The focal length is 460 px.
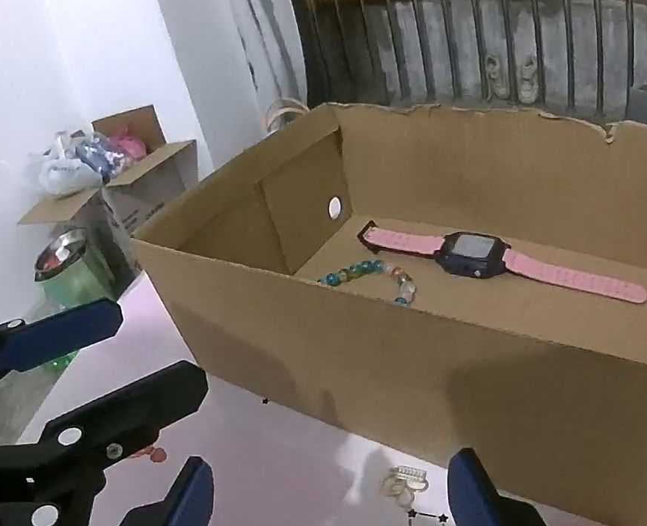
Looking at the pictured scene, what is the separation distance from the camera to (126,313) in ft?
1.310

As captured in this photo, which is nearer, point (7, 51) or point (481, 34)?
point (7, 51)

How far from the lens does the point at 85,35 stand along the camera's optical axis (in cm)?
124.3

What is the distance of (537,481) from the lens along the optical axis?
17.0 centimetres

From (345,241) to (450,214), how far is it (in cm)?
9.3

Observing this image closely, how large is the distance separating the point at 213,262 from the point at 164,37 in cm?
120.5

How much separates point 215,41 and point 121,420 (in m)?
1.391

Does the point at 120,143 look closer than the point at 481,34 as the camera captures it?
Yes

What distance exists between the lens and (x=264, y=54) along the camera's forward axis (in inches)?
53.34

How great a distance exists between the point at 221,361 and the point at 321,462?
0.299 ft

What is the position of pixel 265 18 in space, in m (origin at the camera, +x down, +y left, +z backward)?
(-0.772, 0.177, -1.284)

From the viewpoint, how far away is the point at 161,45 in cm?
115.8

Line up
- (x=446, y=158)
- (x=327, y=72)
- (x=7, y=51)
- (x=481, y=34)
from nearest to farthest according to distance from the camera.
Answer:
1. (x=446, y=158)
2. (x=7, y=51)
3. (x=481, y=34)
4. (x=327, y=72)

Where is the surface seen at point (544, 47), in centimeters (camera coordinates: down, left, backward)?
(-109.4, -104.1, -187.5)

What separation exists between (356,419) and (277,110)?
133.8 cm

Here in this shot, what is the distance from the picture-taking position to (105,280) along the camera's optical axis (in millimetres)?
1264

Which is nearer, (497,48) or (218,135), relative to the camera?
(218,135)

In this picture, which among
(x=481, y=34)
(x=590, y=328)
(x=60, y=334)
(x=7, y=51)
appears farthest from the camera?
(x=481, y=34)

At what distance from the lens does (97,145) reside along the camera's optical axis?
126.1cm

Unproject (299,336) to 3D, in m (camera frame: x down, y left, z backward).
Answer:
(0.032, 0.011, -0.201)

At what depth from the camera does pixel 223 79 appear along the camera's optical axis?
4.342 ft

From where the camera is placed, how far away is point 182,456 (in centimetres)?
25.2

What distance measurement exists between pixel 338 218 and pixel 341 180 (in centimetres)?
3.4
